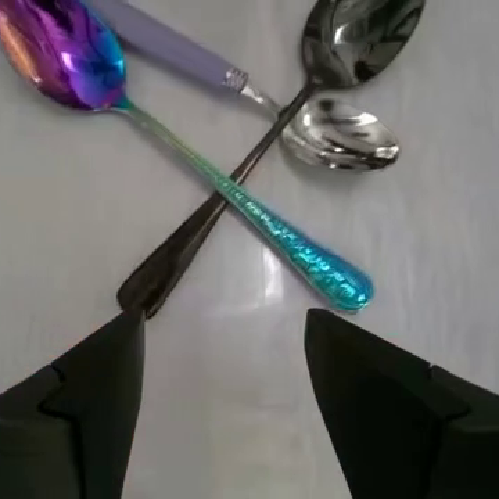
Is the lilac handle at pixel (182, 47) to the gripper's left or to its right? -> left
Forward distance along the tool axis, fingertips to the black spoon at pixel (291, 112)? -> 11.8 cm
Tell me the sideways offset of the teal handle at pixel (197, 161) relative to the end effector. -> 0.6 cm to the left
Is the gripper to the left of the black spoon at pixel (291, 112) in the image? Reply YES or NO. -> YES
In the wrist cam view, is the lilac handle at pixel (182, 47) up or down from where the gripper points, and by how much? -> 7.1 cm up
How far in the gripper's pointing direction does the lilac handle at pixel (182, 47) lie beyond the fingertips? -> 13.1 cm
